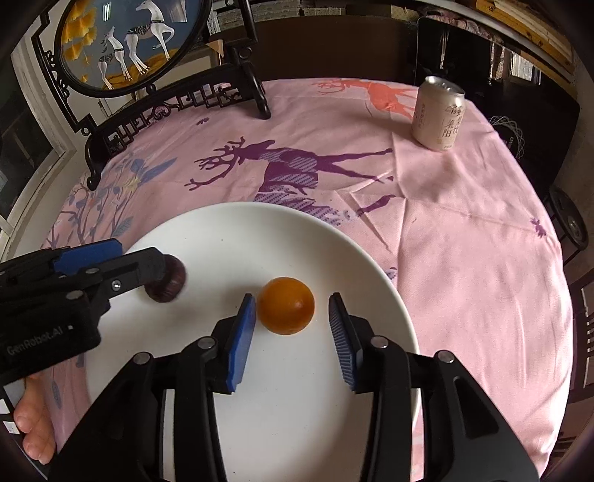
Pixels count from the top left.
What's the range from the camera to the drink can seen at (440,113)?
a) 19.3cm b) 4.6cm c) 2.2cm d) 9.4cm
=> a
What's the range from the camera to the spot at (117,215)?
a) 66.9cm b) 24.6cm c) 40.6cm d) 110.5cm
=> b
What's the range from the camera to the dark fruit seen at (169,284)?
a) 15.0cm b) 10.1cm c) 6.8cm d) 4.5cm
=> a
